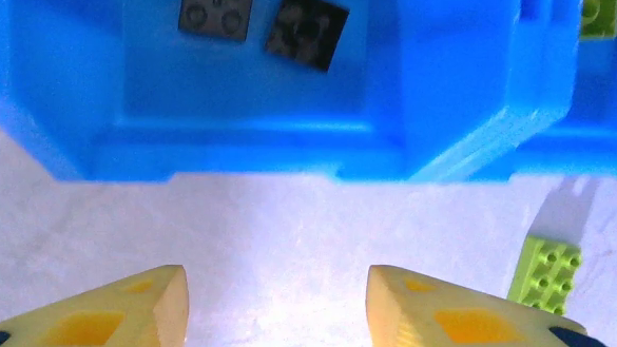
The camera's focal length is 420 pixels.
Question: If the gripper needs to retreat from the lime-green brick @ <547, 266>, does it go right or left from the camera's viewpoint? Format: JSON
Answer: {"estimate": "left"}

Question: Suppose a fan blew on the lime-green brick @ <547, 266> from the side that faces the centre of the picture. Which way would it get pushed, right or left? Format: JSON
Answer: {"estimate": "right"}

